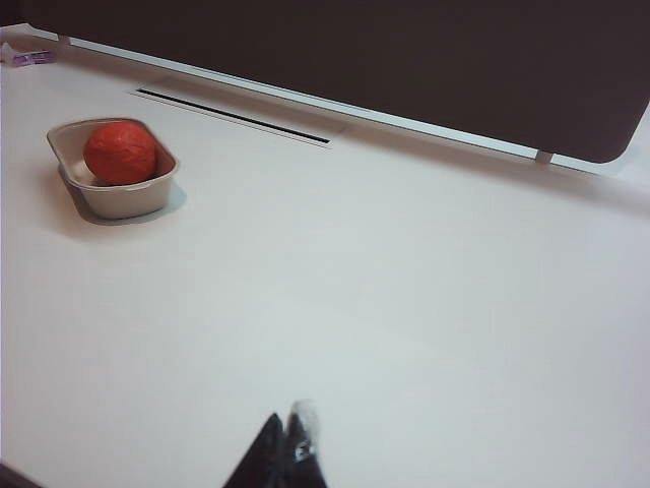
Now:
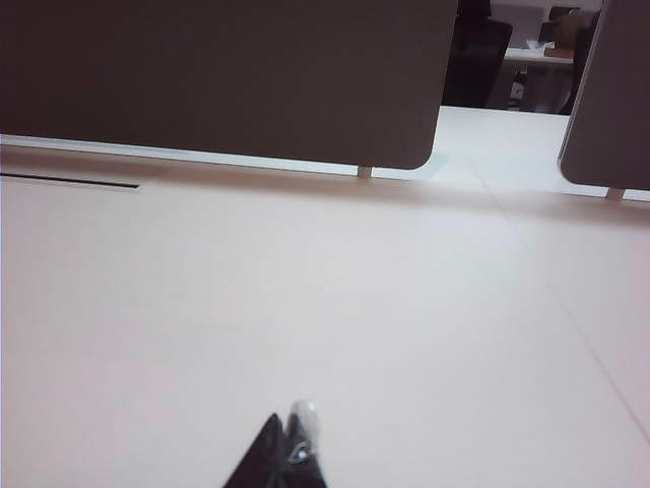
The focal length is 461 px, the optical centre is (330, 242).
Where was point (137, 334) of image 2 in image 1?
[336, 288]
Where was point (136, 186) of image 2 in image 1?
[327, 141]
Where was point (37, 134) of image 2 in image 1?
[244, 76]
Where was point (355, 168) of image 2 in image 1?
[535, 151]
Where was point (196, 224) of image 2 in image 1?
[378, 189]
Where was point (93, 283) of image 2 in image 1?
[299, 232]
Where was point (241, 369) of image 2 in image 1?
[420, 341]
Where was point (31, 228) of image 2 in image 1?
[247, 170]
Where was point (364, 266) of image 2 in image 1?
[536, 265]
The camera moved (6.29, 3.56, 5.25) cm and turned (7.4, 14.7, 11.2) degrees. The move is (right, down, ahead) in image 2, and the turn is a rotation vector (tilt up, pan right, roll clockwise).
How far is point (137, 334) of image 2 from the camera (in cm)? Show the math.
Match in image 1: (336, 288)
Lens distortion: small
Without the rotation = (336, 288) rotated by (-7.4, -14.7, -11.2) degrees = (230, 361)
Parallax in x = 230 - 137 = 93 px
Pixels from centre = 230 - 330 = -100 px
Depth = (focal length × move right - pixels from centre × move ahead) / parallax = (461 × 6.29 - (-100) × 5.25) / 93 = (2899.69 - (-525)) / 93 = 3424.69 / 93 = 36.8 cm
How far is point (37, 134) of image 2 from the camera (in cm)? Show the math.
Match in image 1: (244, 76)
Lens distortion: small
Without the rotation = (244, 76) rotated by (-7.4, -14.7, -11.2) degrees = (91, 161)
Parallax in x = 91 - 37 = 54 px
Pixels from centre = 91 - 330 = -239 px
Depth = (focal length × move right - pixels from centre × move ahead) / parallax = (461 × 6.29 - (-239) × 5.25) / 54 = (2899.69 - (-1254.75)) / 54 = 4154.44 / 54 = 76.9 cm
